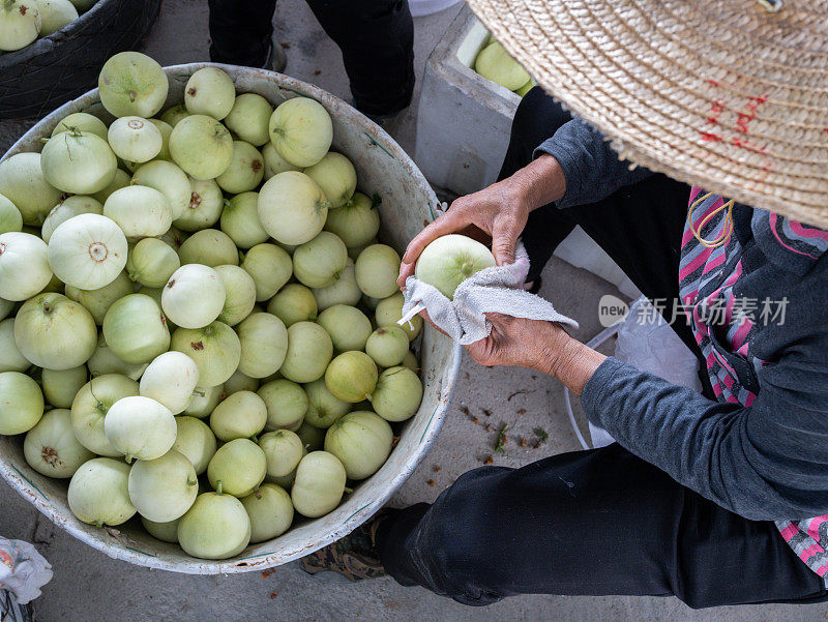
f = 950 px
(1) Is the distance from the camera to the plastic bag seen at (651, 353) greater than the distance to the single melon in hand seen at (451, 262)? Return a boolean.
Solution: True
(2) Could you estimate how far the point at (30, 164) is from the camera? Report lengths in cm. Leave out the unit.
Solution: 111.8
(3) In terms of distance from the camera, does the white cloth rag seen at (480, 300) exceed the dark shoe seen at (350, 554)? Return a boolean.
Solution: False
(4) What is the distance between the camera and the point at (471, 299)? Report lengths in cm. Leave out the unit.
Solution: 93.6
(5) Say how far the dark shoe seen at (350, 554) is from the single melon in hand seen at (451, 262). Report lengths in cm. Leave out the unit.
Solution: 50.6
(6) What distance separates the white cloth rag seen at (480, 300) from the plastic bag seen at (651, 353)? Report lengths in cm. Leave out the unit.
Solution: 49.9
